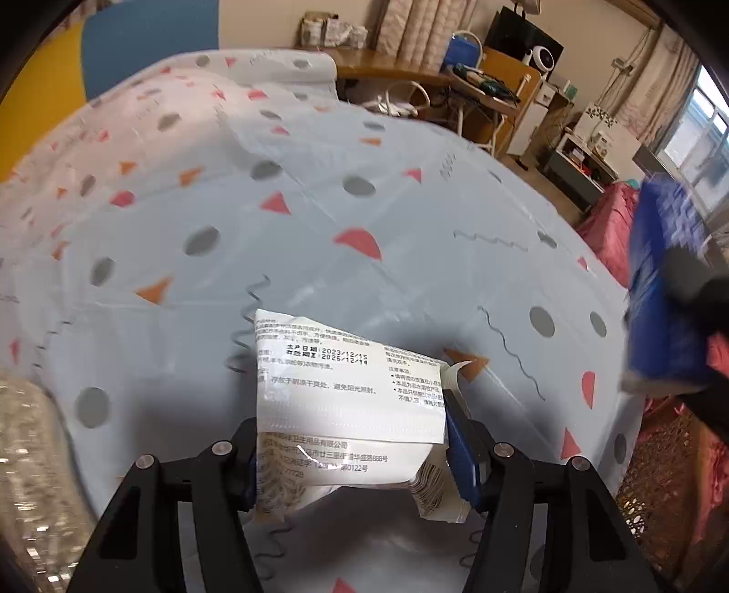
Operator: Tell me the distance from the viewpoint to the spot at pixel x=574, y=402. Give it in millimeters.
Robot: 181mm.
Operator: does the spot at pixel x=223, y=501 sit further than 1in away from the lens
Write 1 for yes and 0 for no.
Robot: 1
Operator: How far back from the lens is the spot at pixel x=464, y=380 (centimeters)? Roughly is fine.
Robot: 18cm.
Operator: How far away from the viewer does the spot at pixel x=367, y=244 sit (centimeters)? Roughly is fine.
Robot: 22cm.
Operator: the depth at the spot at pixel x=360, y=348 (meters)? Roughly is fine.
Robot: 0.09m.
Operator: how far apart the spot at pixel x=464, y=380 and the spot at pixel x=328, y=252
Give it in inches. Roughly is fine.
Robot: 5in.
